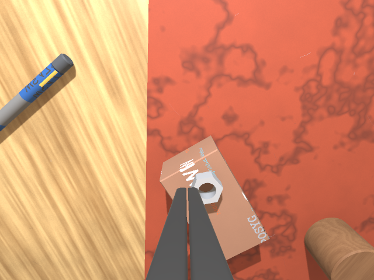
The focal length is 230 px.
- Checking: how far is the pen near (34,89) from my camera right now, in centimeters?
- Around 17.3 cm.
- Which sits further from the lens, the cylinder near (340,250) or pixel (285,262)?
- Pixel (285,262).
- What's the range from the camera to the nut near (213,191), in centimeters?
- Around 16.2 cm.
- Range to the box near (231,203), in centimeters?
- Around 17.1 cm.
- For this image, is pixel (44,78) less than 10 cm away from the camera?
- No.
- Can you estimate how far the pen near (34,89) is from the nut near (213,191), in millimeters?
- Around 153 mm.
